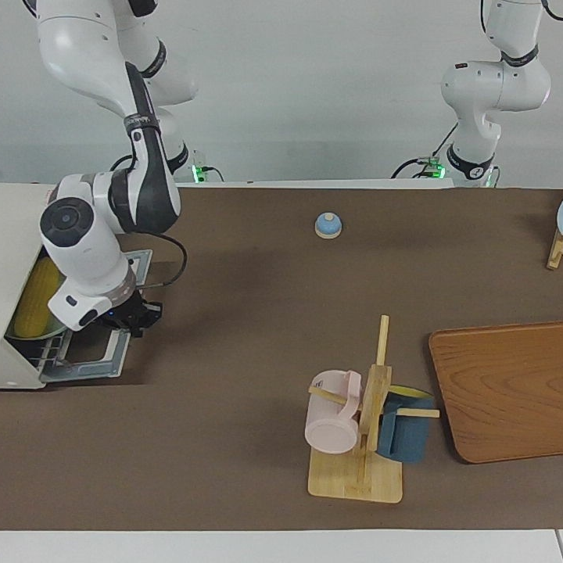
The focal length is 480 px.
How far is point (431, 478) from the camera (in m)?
0.84
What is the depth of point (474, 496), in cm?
81.7
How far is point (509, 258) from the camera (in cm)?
111.6
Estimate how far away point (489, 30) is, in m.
1.06
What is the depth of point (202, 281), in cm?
106.8
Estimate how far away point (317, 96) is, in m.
1.73
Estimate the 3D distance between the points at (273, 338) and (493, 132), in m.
0.77
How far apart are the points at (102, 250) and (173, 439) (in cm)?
39.0
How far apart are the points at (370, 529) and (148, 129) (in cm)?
71.8
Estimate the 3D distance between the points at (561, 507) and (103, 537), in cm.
75.5
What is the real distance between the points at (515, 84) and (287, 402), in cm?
87.1
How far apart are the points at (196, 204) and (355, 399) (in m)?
0.73
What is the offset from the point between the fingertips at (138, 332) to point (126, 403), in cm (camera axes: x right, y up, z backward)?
-1.3, -13.0, 2.9
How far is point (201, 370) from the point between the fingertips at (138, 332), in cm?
14.1
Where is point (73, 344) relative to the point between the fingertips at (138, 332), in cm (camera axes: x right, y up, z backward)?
-13.7, -2.6, -2.2
